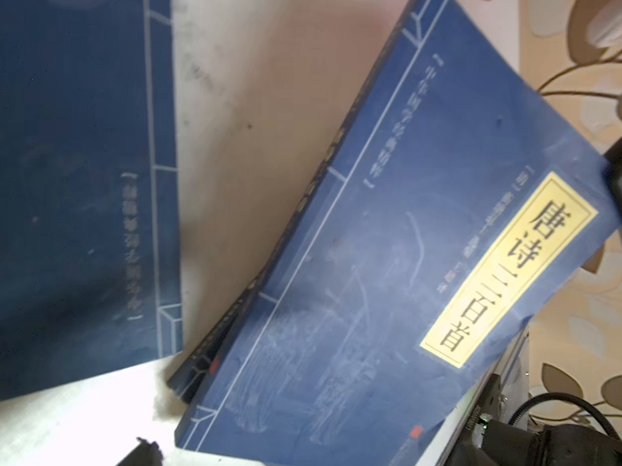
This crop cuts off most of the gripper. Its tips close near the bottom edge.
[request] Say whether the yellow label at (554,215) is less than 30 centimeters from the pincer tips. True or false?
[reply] True
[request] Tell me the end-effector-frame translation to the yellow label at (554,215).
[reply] Right 11.8 centimeters; up 3.9 centimeters; forward 9.1 centimeters
